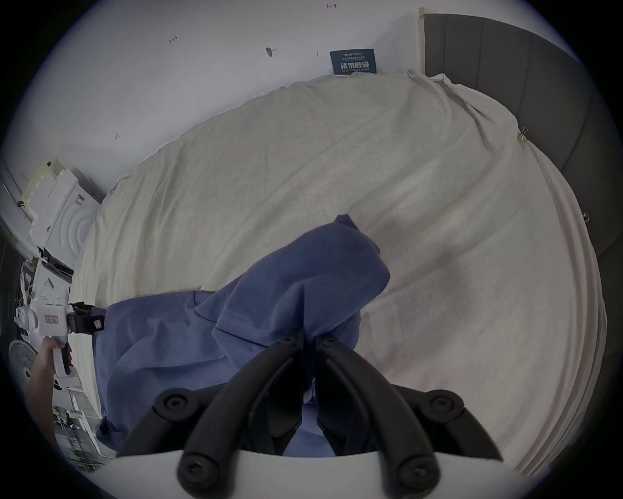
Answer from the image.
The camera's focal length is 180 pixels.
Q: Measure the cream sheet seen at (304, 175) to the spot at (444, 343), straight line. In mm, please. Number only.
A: 224
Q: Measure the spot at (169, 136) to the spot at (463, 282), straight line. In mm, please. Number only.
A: 1182
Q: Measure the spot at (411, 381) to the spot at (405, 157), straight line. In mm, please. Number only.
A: 229
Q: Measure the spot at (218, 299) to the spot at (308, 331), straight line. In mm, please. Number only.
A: 97
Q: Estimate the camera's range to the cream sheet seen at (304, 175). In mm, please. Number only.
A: 212
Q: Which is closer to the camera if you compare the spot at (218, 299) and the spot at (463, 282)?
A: spot at (463, 282)
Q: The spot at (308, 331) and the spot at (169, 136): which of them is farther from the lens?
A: spot at (169, 136)
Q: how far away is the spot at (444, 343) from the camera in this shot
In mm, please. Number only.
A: 105
